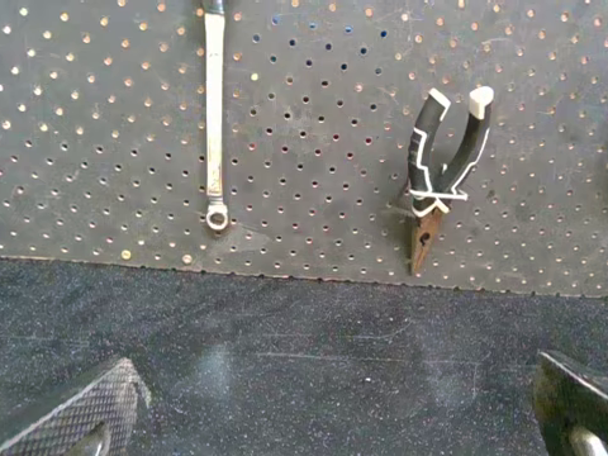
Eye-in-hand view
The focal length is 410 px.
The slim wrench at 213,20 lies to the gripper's left.
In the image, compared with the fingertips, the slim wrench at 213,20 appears higher.
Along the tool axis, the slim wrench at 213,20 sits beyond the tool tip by 23.4 cm.
